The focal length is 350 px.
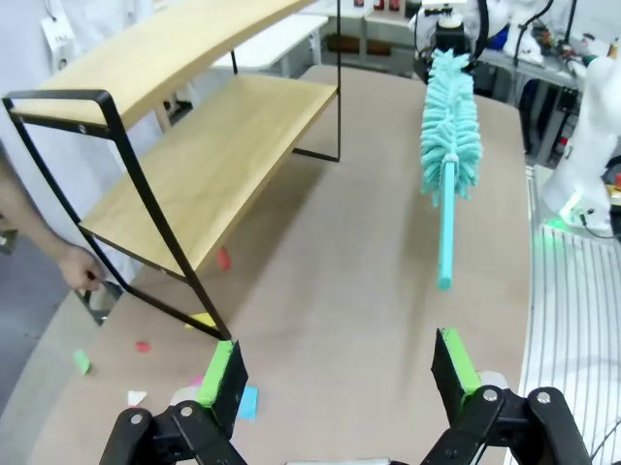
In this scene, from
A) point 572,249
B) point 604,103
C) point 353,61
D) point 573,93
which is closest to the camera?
point 604,103

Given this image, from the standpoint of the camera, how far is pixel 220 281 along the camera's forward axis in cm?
51.6

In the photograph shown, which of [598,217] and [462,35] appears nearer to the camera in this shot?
[462,35]

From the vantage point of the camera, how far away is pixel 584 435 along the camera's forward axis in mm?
428

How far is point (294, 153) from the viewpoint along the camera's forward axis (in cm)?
69.7

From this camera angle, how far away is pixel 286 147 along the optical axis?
44.8 centimetres

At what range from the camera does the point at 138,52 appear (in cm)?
26.8

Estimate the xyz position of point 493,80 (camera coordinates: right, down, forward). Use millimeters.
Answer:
(1378, -1216, 2290)

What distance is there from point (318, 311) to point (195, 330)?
177mm

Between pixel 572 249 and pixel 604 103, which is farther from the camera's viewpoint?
pixel 572 249

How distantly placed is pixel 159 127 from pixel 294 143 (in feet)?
1.279

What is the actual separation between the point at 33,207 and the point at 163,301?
1.095ft

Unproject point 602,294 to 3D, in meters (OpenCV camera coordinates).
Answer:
(0.656, 0.130, 0.605)

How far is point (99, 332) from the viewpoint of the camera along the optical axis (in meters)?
0.463

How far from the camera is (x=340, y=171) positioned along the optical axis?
656 millimetres

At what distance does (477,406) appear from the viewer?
0.282 feet

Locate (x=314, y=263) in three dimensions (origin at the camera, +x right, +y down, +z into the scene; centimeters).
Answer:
(0.0, 3.9, 52.9)

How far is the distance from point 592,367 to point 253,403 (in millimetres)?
639

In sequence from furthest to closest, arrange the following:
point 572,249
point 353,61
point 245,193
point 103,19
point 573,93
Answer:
point 353,61 → point 573,93 → point 572,249 → point 103,19 → point 245,193

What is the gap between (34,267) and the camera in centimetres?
161.4

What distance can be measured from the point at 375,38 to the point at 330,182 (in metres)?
3.247

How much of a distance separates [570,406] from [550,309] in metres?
0.209

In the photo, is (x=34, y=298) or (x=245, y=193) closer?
(x=245, y=193)
